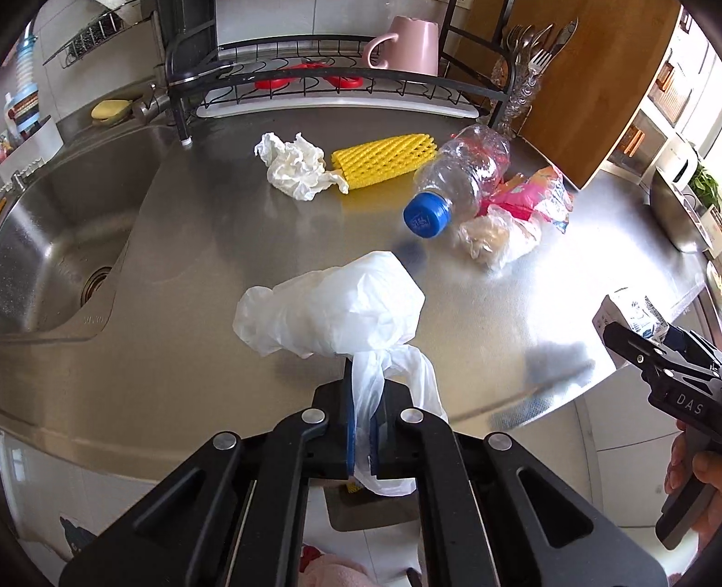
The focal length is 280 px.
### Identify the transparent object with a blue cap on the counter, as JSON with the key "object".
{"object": "plastic bottle"}

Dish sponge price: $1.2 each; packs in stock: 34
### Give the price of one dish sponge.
$1.2 each

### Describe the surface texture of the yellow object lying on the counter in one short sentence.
Its surface is covered in small raised bumps.

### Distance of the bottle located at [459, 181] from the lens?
0.190 m

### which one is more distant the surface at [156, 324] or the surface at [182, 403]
the surface at [156, 324]

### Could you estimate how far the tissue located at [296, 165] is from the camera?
0.203 m

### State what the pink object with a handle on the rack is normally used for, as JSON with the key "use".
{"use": "holding drinks"}

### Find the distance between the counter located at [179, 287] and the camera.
0.172 m

